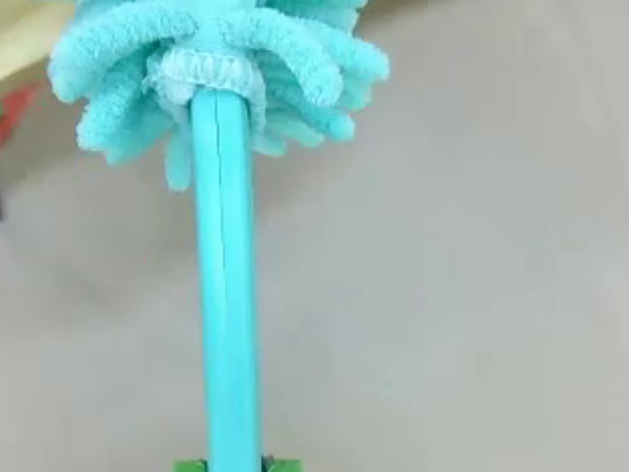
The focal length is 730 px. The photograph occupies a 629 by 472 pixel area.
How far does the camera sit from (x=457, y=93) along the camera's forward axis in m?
0.445

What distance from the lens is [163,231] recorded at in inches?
16.33

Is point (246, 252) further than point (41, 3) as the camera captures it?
No

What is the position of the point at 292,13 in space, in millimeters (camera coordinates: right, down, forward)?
(-4, -44, 139)

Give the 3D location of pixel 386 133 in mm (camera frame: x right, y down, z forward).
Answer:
(44, -62, 437)

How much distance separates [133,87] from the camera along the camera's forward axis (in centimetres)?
12.8

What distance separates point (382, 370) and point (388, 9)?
0.224 m

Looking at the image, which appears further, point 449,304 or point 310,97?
point 449,304

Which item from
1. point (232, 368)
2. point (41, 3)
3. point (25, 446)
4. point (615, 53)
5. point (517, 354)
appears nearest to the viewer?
point (232, 368)

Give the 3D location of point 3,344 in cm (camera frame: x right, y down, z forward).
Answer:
(-18.1, 6.2, 39.5)

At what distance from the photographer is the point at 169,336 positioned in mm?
406

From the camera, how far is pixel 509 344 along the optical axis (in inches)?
16.75

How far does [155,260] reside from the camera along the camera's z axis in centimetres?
41.2

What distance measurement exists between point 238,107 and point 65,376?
1.056 ft

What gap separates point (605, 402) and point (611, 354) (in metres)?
0.030

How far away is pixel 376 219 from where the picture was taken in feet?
1.405

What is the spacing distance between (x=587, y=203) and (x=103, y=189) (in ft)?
0.978

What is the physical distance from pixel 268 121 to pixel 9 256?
31.3 cm

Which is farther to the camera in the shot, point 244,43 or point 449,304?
point 449,304

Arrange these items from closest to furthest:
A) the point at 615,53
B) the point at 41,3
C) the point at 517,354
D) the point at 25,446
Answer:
the point at 41,3
the point at 25,446
the point at 517,354
the point at 615,53

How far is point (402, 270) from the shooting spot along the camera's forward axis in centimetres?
42.5

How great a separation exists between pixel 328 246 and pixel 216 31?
30.7cm

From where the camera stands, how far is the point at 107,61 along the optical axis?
119 mm
